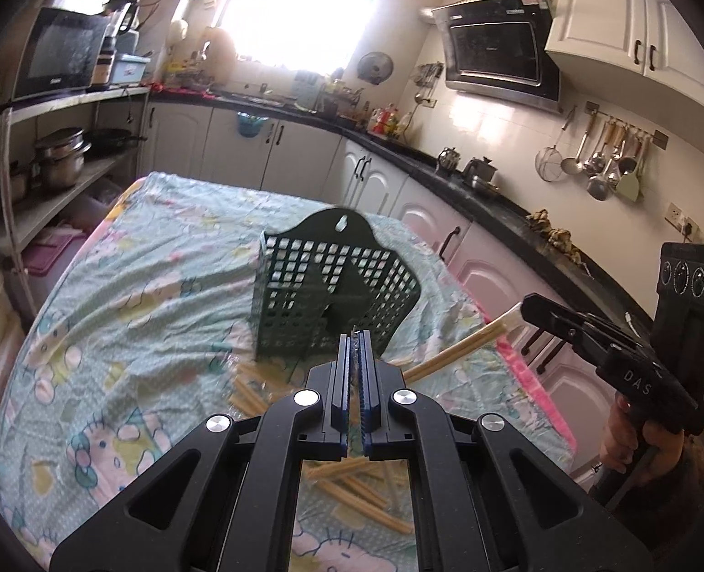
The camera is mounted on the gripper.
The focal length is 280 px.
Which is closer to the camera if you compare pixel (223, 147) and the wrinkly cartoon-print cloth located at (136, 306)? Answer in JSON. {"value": "wrinkly cartoon-print cloth located at (136, 306)"}
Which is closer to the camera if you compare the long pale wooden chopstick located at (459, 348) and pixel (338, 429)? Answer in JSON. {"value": "pixel (338, 429)"}
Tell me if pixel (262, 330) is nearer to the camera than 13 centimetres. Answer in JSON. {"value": false}
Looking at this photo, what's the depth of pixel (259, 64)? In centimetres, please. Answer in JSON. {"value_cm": 152.3}
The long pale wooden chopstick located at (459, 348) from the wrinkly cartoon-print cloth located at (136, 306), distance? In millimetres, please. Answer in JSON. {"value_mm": 347}
